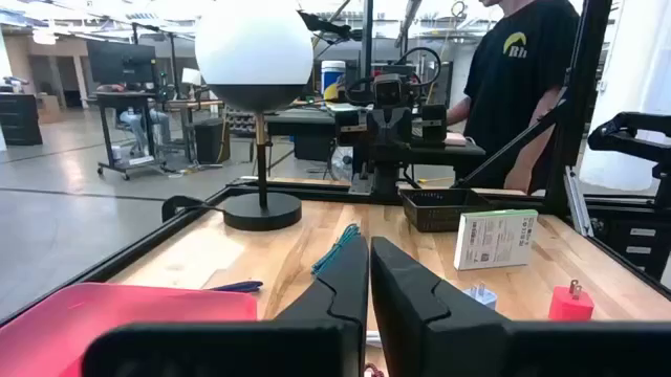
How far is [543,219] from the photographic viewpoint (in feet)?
2.67

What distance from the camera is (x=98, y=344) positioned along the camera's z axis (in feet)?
0.12

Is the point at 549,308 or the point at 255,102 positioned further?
the point at 255,102

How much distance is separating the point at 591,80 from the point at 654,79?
2.90 metres

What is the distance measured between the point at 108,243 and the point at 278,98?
7.198 ft

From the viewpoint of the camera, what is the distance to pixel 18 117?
4.53 m

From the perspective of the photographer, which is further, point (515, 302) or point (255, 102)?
point (255, 102)

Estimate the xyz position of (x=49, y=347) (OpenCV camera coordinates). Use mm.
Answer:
(-259, 140, 302)

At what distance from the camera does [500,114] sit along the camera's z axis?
1.04m

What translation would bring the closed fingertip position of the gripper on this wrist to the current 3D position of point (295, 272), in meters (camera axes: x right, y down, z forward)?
(-0.078, 0.107, 0.419)

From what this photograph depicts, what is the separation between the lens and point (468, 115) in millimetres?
1193

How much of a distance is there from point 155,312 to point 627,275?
0.70 metres

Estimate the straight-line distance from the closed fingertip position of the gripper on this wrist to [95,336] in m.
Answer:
0.36

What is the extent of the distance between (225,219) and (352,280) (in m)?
0.66

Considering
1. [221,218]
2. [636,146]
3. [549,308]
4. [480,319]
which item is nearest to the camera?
[480,319]

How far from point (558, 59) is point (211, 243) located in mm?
998

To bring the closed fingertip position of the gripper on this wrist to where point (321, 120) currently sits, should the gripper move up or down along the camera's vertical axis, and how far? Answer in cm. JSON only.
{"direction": "up", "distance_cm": 18.7}

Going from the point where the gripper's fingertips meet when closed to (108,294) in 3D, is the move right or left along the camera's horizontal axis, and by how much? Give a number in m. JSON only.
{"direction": "left", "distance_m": 0.236}

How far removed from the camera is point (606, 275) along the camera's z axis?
1.829 ft

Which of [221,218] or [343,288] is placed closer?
[343,288]

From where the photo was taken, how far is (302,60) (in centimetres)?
61.5

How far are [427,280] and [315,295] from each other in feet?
0.08

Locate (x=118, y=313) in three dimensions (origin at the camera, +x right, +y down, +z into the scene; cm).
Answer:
(-21.8, 12.1, 33.4)

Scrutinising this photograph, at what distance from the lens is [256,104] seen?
66.4cm

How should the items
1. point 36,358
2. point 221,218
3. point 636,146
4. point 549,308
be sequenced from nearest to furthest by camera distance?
point 36,358 < point 549,308 < point 636,146 < point 221,218

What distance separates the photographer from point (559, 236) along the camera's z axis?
71.8cm

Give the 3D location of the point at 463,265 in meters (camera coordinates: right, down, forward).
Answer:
(0.201, 0.119, 0.544)
